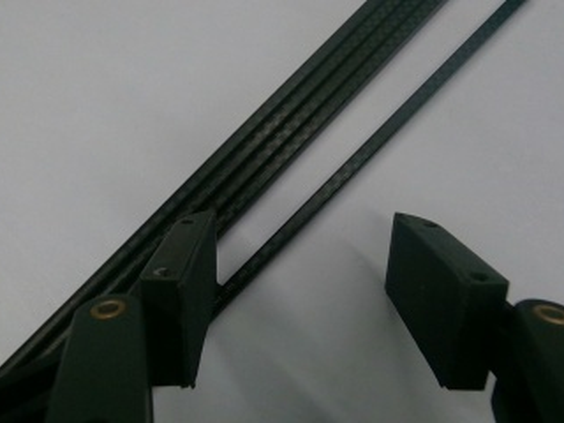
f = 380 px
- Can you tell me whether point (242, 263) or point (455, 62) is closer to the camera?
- Point (242, 263)
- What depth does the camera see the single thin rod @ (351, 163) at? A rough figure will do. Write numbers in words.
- Thirteen centimetres
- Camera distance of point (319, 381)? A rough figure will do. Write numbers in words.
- Ten centimetres
